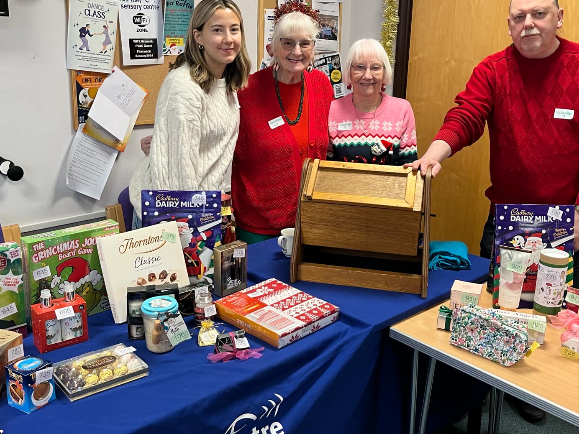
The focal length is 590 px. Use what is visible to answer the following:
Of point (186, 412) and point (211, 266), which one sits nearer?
point (186, 412)

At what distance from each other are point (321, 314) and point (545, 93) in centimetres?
134

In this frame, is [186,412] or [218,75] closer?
[186,412]

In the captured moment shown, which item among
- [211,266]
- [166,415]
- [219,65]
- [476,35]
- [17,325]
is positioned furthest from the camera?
[476,35]

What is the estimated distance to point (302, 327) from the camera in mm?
1628

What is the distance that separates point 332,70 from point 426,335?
2.51m

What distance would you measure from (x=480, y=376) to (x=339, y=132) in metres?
1.22

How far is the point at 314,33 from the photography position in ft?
7.53

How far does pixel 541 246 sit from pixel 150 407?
4.11 ft

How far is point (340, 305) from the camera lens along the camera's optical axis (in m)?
1.83

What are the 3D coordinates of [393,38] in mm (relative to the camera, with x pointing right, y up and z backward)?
(642, 1103, -3627)

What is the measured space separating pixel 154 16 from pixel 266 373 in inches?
82.4

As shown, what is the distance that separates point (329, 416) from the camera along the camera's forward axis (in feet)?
5.43

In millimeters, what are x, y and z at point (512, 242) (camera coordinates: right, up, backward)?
(704, -80, -1857)

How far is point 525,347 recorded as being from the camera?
155 centimetres

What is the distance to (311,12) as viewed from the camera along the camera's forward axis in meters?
2.32

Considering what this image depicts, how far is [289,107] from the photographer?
2417 mm

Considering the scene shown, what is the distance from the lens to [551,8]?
2.17 metres

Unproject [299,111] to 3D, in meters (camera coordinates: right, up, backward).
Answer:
(0.04, 0.43, -2.43)

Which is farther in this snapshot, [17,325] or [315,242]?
[315,242]

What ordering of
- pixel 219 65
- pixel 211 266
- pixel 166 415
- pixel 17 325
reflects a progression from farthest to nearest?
pixel 219 65 > pixel 211 266 > pixel 17 325 > pixel 166 415

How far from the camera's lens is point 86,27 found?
271 centimetres

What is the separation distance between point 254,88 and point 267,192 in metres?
0.42
